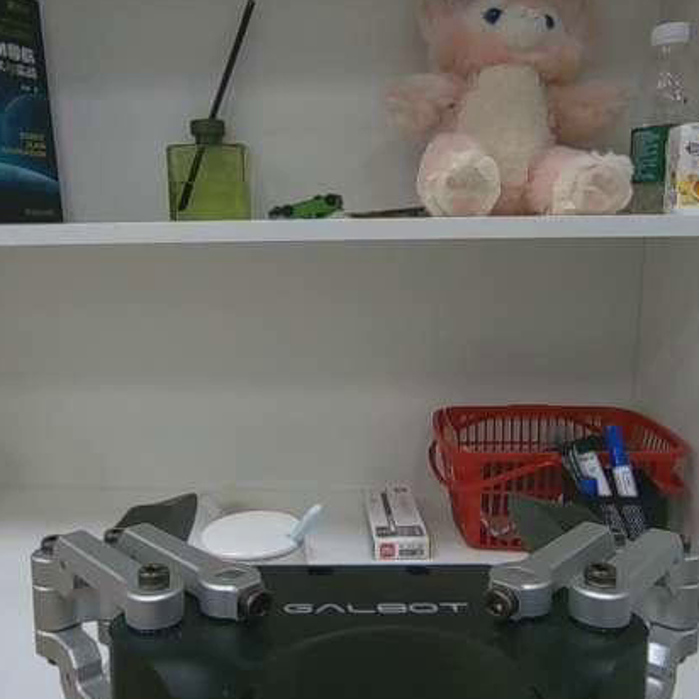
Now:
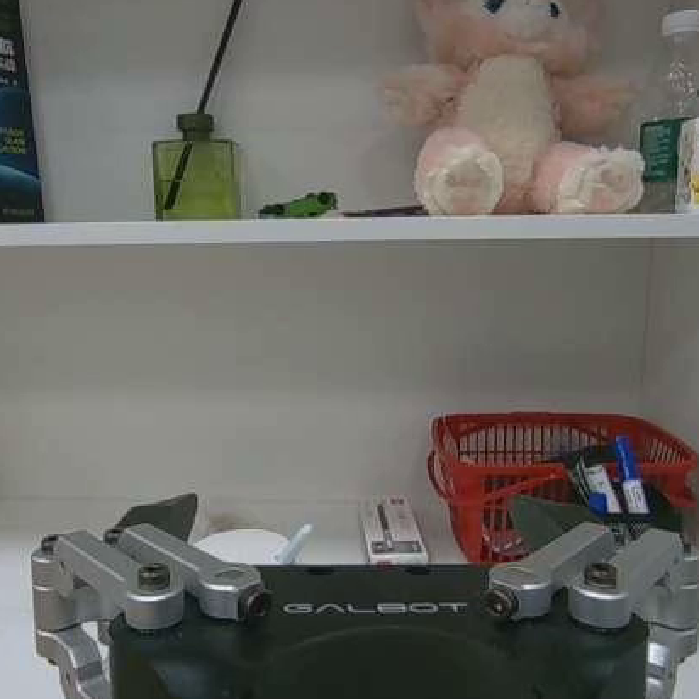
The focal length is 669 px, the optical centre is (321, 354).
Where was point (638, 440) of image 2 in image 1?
[629, 430]
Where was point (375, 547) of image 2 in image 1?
[379, 531]
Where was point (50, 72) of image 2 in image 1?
[68, 78]
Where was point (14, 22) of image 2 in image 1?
[35, 32]
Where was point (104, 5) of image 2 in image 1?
[120, 16]
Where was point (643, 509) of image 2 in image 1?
[633, 493]
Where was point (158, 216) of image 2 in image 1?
[172, 216]
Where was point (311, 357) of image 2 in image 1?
[317, 351]
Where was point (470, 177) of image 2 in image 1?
[470, 180]
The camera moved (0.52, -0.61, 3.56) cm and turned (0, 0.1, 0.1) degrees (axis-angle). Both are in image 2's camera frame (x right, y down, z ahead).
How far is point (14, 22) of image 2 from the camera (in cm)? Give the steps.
In image 1: (35, 32)
Lens distortion: small
With the camera's turn undone = (35, 32) rotated by (0, -0.1, -0.1) degrees = (33, 32)
Disparity in x = 33 - 14 = 19 px
Pixels from centre = 33 - 321 = -288 px
Depth = (focal length * move right - pixels from centre * move ahead) / disparity = (669 * 0.52 - (-288) * 3.56) / 19 = (347.88 - (-1025.28)) / 19 = 1373.16 / 19 = 72.3 cm
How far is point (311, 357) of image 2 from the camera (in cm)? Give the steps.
In image 1: (317, 351)
Lens distortion: small
With the camera's turn undone = (317, 351) rotated by (0, -0.1, -0.1) degrees = (316, 351)
Disparity in y = 351 - 357 = -6 px, too small to triangulate
Depth by eye ~ 79.9 cm
